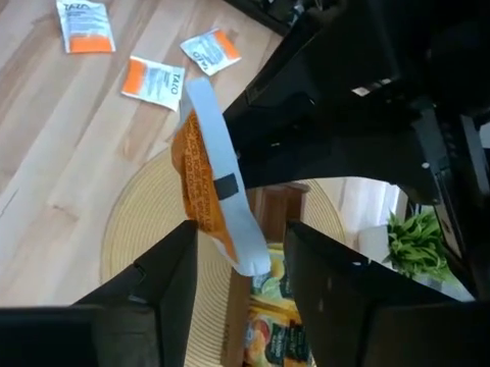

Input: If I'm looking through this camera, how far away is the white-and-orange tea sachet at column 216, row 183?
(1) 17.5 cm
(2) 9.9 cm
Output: 2
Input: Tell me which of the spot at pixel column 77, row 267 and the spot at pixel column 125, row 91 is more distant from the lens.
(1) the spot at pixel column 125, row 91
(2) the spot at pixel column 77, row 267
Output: 1
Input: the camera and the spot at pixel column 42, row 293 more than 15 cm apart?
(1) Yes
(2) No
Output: 1
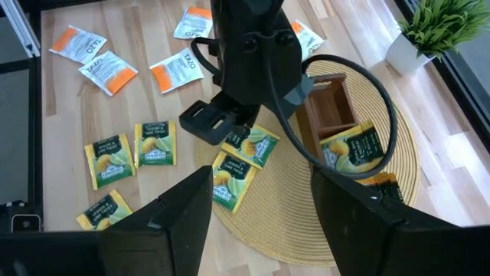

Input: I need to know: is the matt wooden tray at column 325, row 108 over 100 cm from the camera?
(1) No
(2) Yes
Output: 1
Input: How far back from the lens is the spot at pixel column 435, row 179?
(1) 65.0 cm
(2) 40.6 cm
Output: 2
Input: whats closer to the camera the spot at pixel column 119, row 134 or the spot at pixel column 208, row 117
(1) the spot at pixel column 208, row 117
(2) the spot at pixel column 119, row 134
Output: 1
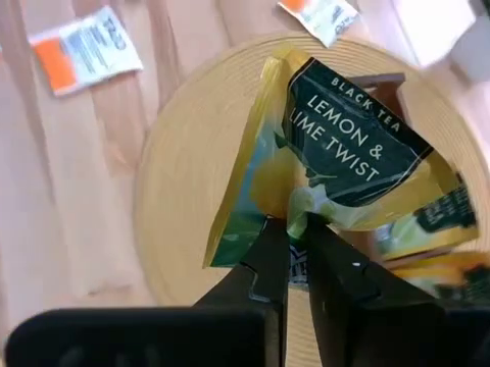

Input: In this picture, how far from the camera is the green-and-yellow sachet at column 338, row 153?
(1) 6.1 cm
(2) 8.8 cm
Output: 2
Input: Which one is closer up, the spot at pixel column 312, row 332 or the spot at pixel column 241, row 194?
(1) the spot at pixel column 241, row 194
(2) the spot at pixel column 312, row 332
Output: 1
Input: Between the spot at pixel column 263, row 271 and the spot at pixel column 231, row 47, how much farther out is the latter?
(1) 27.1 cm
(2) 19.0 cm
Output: 1
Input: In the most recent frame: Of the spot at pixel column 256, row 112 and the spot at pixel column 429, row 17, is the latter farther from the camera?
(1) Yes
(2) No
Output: 1
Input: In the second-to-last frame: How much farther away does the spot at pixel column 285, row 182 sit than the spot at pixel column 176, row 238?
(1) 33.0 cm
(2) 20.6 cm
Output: 1
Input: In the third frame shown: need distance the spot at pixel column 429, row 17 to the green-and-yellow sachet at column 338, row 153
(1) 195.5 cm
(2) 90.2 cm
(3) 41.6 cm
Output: 3
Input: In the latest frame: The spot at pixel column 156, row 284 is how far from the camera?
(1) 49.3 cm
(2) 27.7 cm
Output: 2
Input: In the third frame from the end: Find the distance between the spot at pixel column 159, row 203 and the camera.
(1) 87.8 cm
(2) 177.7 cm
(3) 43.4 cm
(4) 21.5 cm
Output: 3
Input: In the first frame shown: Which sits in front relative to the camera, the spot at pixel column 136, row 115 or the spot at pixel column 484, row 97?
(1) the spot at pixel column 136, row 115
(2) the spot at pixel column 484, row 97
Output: 2
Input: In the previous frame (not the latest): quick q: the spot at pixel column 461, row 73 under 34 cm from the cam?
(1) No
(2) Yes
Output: 1
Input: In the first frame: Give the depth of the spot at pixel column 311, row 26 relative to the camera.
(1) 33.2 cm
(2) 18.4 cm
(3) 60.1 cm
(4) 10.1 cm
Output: 4
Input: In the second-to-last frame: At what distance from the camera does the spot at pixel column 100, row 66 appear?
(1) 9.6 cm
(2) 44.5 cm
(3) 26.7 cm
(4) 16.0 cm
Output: 2
